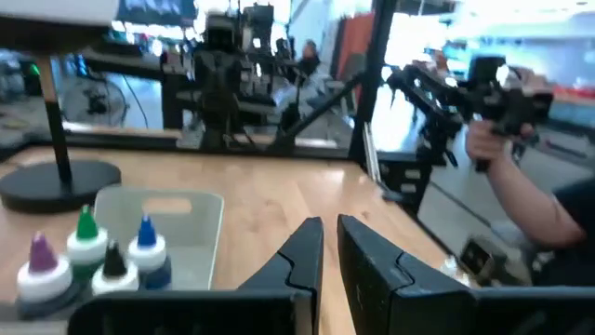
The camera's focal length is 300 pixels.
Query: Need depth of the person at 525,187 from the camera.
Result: About 474 millimeters.
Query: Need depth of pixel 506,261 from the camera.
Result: About 383 millimeters.
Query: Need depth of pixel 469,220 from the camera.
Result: About 2511 millimeters.
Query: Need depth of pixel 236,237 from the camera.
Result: About 430 millimeters.
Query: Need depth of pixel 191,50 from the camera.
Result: About 488 millimeters.
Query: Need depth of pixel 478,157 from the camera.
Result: About 480 millimeters.
